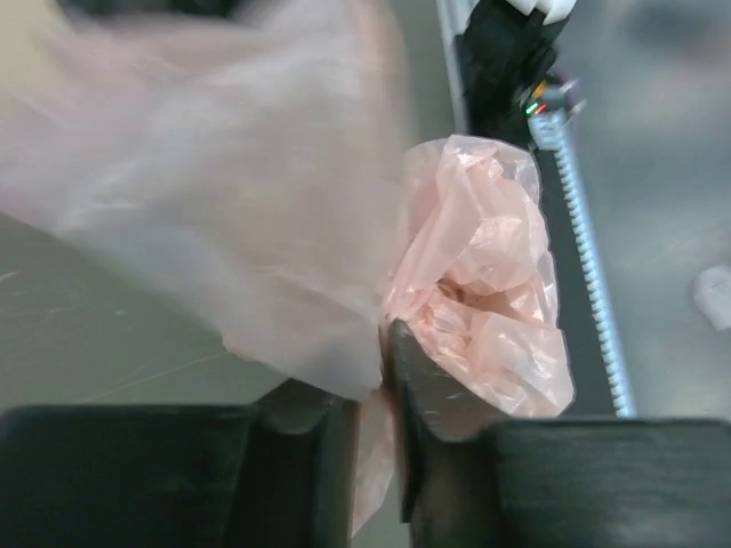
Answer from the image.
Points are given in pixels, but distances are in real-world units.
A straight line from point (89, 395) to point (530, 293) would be 17.0 in long.
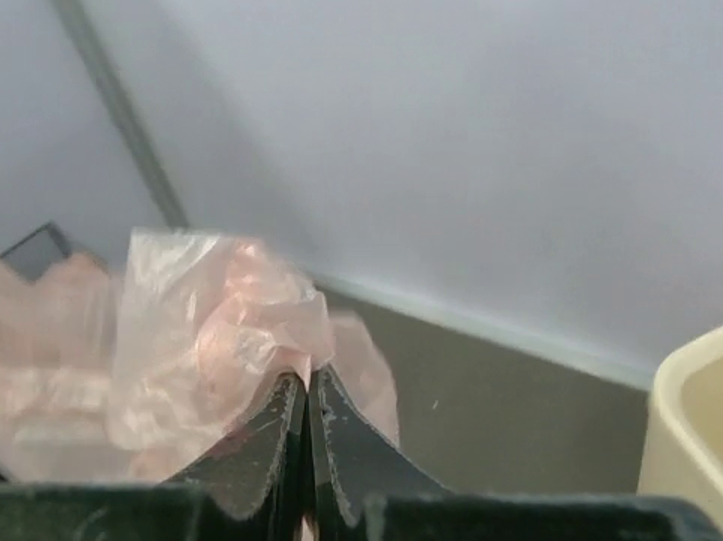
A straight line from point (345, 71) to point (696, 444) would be 19.6 in long.
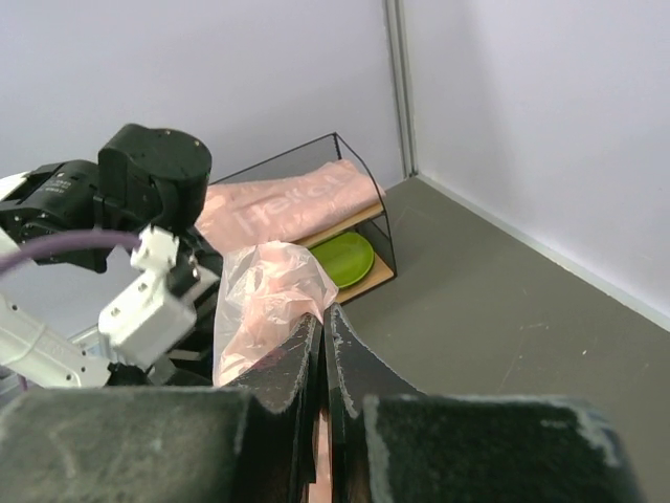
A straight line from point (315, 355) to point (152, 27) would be 28.8 in long.
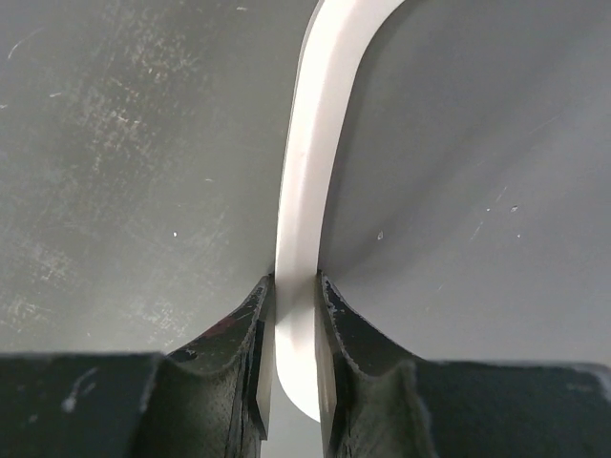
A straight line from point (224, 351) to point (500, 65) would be 4.5 in long.
